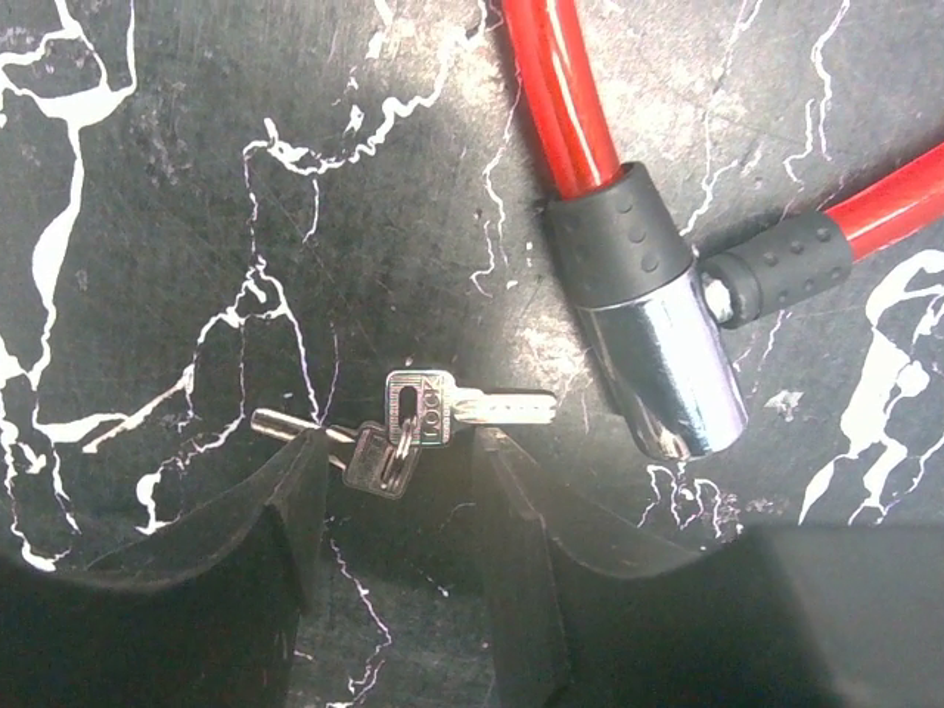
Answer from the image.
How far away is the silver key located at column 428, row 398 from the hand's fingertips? 12 mm
